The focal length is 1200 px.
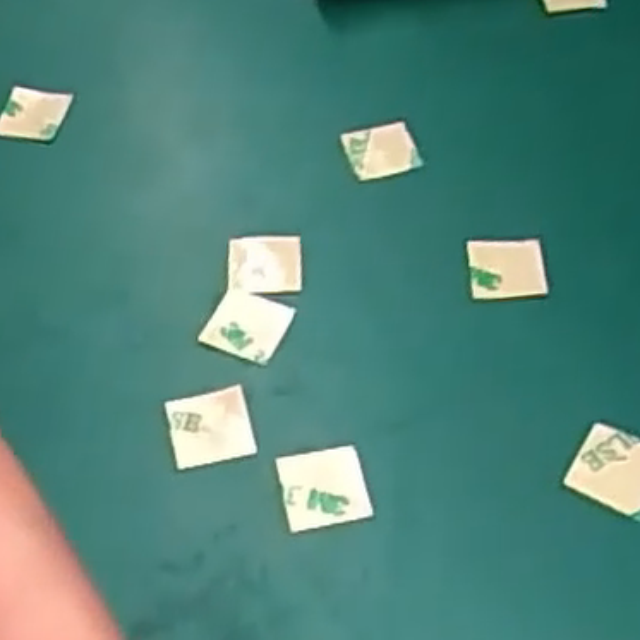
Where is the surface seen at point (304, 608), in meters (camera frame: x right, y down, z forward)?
(-0.003, 0.049, 0.207)

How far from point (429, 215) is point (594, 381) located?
53 mm

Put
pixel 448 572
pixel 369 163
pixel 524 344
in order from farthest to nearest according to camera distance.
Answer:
pixel 369 163 > pixel 524 344 > pixel 448 572

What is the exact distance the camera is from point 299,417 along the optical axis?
229mm

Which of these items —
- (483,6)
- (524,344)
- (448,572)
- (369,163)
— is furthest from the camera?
(483,6)

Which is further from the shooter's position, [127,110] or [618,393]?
[127,110]

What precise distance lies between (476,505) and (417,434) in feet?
0.058

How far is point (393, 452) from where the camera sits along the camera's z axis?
22.6cm

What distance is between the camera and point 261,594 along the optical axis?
0.209 m

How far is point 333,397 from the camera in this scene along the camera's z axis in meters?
0.232

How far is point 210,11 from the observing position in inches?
12.01

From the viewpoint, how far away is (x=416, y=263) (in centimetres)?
25.2

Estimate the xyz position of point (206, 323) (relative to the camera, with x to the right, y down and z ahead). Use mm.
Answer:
(-23, 1, 241)

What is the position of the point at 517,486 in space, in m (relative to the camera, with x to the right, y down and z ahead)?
(0.036, 0.030, 0.220)

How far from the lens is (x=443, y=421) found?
0.229 metres

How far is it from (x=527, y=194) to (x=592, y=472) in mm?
67

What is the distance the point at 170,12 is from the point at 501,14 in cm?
8.4

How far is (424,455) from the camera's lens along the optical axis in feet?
0.739

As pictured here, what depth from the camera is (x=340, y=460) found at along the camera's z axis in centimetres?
22.3

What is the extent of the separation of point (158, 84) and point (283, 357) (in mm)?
88

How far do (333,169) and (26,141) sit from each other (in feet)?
0.239

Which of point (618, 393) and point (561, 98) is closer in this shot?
point (618, 393)

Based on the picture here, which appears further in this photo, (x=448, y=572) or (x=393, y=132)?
(x=393, y=132)
